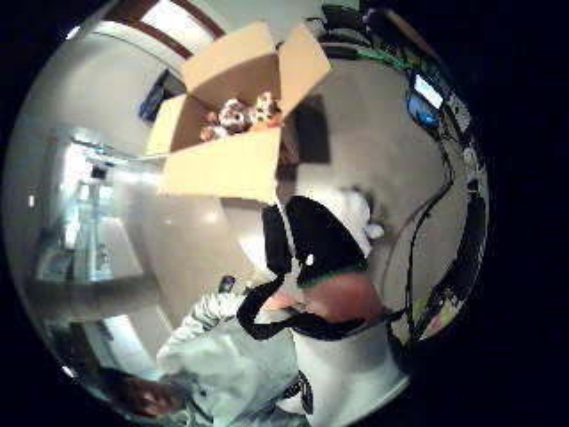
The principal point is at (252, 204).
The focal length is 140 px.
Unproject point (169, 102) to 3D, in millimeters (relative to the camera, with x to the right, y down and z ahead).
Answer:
(-261, -323, 328)

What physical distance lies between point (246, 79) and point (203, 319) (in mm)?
820

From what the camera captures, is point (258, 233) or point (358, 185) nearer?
point (358, 185)

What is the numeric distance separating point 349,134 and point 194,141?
414mm

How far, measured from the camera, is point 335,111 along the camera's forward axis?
27.7 centimetres

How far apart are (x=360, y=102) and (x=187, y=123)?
478 millimetres

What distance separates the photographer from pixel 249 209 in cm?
36.4

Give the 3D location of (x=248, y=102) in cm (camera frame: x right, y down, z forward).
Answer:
(-1.3, -31.1, 35.9)

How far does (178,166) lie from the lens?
0.271 metres

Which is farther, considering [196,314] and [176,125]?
[196,314]

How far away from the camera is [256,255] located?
0.347 metres

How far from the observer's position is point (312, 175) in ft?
0.979

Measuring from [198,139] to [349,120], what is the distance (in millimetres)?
419

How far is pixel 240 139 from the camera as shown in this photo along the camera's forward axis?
0.649 ft

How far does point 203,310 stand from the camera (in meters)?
0.444

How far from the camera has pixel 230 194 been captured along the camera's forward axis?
0.189m

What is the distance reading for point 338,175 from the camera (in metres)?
0.271

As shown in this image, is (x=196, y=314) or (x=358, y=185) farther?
(x=196, y=314)

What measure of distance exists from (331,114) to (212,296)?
736mm

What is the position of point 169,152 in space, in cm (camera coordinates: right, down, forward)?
(-21.3, -13.5, 31.0)

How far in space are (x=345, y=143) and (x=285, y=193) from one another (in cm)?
18.9
